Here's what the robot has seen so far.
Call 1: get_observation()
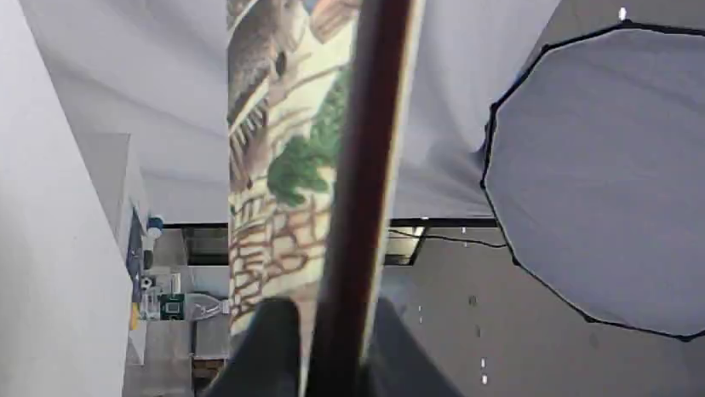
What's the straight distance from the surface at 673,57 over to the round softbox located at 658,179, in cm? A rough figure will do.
Around 33 cm

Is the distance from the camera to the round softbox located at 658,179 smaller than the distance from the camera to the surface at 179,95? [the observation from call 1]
No

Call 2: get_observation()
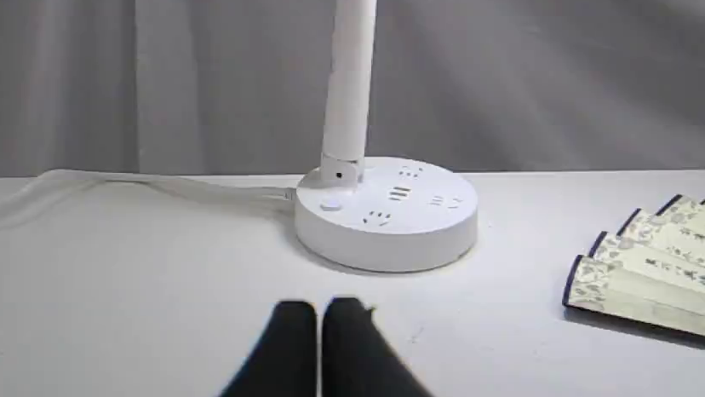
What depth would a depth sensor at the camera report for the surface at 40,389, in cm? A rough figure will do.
Around 43 cm

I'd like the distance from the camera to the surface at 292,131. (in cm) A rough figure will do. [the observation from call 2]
Around 144 cm

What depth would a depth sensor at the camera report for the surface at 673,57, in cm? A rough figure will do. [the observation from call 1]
Around 206 cm

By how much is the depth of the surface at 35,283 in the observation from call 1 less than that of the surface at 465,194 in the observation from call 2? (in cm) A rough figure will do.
17 cm

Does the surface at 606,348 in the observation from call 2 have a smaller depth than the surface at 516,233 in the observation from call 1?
Yes

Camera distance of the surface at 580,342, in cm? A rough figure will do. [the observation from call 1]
Around 454 cm

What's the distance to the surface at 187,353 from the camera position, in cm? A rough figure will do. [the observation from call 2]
Around 47 cm

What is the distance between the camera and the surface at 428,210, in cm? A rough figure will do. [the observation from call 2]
Around 58 cm

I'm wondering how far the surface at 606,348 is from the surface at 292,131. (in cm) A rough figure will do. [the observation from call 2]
Around 101 cm

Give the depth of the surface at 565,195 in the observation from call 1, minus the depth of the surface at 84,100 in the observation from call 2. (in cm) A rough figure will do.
61 cm

